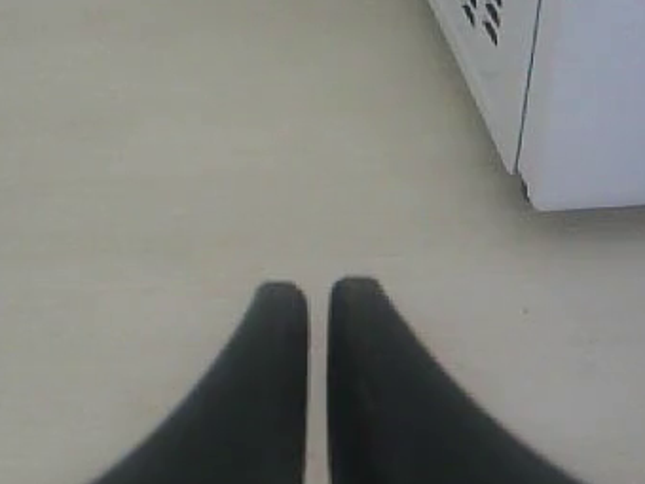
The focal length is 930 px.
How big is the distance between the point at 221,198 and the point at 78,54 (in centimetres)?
16.9

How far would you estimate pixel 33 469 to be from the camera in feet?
1.079

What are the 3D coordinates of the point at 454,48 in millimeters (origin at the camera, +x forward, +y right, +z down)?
(519, 75, -109)

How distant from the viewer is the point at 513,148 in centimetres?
42.0

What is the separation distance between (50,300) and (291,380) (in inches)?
12.52

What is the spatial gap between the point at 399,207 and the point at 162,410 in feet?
0.500

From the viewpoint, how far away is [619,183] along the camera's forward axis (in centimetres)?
38.7

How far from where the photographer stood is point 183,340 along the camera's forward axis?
1.228ft

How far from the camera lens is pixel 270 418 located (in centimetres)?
8.4

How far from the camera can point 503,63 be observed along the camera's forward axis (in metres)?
0.427

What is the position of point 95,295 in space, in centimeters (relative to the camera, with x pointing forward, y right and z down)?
(39.4, -9.4, 2.2)

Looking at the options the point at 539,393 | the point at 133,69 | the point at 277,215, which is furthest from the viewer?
the point at 133,69

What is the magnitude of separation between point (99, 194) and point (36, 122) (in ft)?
0.248

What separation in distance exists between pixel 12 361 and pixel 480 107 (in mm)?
252

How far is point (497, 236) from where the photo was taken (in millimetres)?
425

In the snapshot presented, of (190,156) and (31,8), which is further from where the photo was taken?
(31,8)

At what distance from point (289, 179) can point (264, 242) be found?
4.8cm

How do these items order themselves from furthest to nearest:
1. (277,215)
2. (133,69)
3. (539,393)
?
1. (133,69)
2. (277,215)
3. (539,393)

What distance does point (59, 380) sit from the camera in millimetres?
359

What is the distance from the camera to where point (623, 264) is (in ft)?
1.340

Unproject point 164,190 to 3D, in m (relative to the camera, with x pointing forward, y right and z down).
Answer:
(0.448, -0.076, -0.025)

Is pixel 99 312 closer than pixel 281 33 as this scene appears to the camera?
Yes
